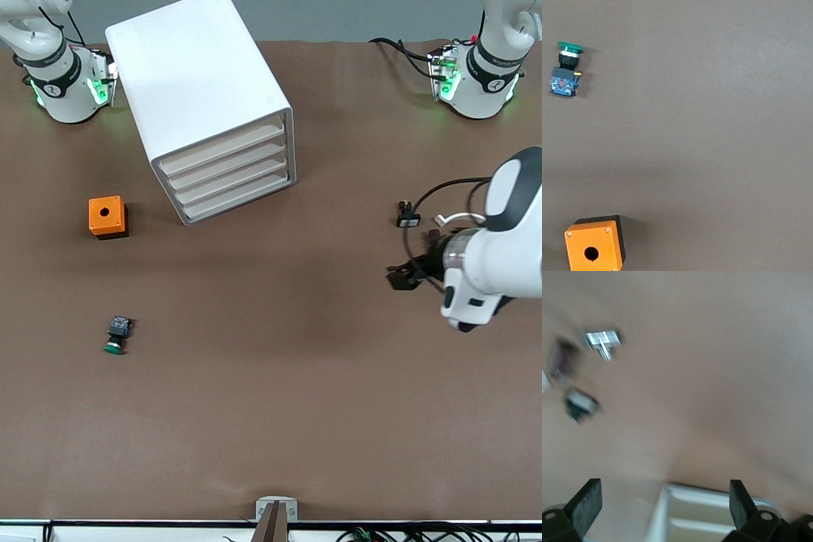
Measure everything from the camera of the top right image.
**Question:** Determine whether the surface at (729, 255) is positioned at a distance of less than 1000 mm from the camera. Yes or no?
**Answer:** yes

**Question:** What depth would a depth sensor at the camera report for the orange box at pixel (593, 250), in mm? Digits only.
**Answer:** 577

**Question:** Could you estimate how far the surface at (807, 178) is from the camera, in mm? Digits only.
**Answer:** 604

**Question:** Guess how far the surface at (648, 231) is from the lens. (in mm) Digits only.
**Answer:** 626

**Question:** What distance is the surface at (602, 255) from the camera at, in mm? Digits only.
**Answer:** 568

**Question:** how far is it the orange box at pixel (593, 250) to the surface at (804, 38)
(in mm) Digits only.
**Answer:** 458

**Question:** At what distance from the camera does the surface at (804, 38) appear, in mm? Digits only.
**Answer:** 585

